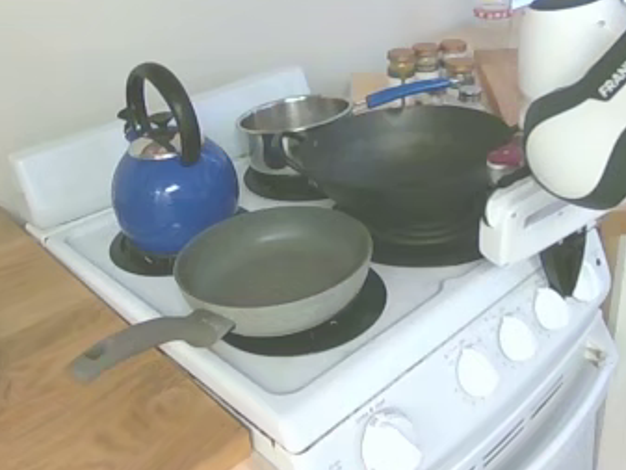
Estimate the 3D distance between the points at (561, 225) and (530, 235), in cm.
4.3
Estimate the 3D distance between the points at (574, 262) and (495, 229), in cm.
14.1
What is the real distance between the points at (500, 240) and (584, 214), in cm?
11.0
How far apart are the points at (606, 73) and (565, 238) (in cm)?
29.8
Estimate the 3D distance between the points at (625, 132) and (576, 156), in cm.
4.1
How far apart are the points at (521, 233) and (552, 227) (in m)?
0.043
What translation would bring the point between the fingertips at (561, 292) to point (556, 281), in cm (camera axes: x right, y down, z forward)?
-1.2, -1.6, -1.9
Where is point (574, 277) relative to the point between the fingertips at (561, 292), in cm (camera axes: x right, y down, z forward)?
0.8, -2.0, -1.8
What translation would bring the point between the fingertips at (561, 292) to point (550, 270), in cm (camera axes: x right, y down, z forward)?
-1.9, -2.9, -2.1
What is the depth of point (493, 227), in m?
0.700
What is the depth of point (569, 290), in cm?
79.4
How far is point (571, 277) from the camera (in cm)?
78.6
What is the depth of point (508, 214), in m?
0.684
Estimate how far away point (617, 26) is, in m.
0.601
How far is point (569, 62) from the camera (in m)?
0.627
